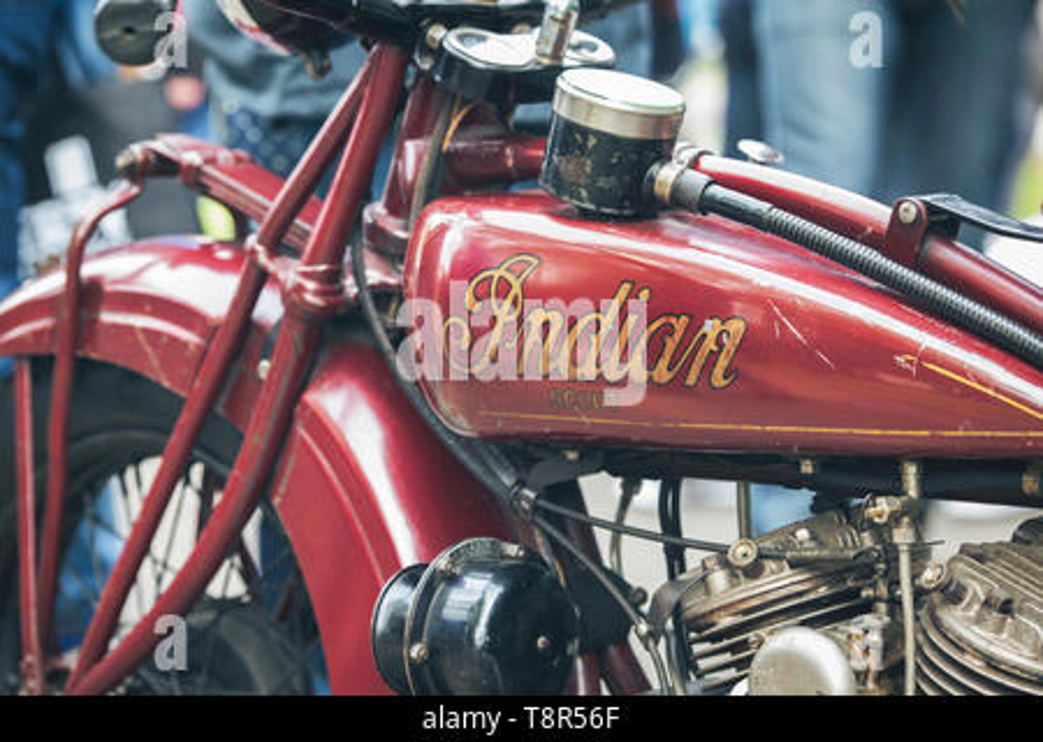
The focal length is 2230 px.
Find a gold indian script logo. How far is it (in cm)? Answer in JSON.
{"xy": [585, 335], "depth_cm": 156.3}
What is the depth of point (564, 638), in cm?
164.0
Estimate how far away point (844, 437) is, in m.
1.49
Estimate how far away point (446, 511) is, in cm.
176.4
